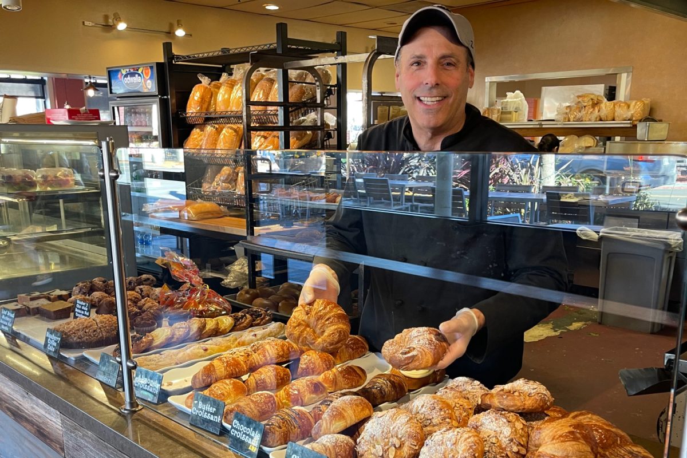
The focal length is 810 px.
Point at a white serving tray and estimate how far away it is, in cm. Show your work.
Pixel: (110, 348)
Opposite edges: (86, 357), (270, 324)
Span in the image = sqrt((270 - 86)**2 + (357 - 324)**2) = 187 px
Physical span ~ 51.1 cm
Depth = focal length * physical span / span in the image = 810 * 51.1 / 187 = 221.3 cm
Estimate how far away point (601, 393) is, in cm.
151.4
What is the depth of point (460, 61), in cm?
220.2
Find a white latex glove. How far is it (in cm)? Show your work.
Pixel: (459, 334)
Opposite edges: (439, 368), (473, 309)
Span in the image = sqrt((473 - 439)**2 + (368 - 309)**2) = 68 px
Physical span ~ 14.1 cm
Depth = focal length * physical span / span in the image = 810 * 14.1 / 68 = 168.0 cm
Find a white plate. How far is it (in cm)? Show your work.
Pixel: (364, 361)
Opposite edges: (168, 398), (389, 369)
Span in the image = sqrt((389 - 168)**2 + (398 - 369)**2) = 223 px
Physical span ~ 50.5 cm
Depth = focal length * physical span / span in the image = 810 * 50.5 / 223 = 183.4 cm
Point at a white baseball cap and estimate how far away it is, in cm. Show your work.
Pixel: (438, 20)
Opposite edges: (403, 23), (472, 30)
Span in the image = sqrt((472 - 403)**2 + (30 - 23)**2) = 69 px
Physical span ~ 18.3 cm
Depth = focal length * physical span / span in the image = 810 * 18.3 / 69 = 214.8 cm
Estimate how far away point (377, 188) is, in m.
1.859
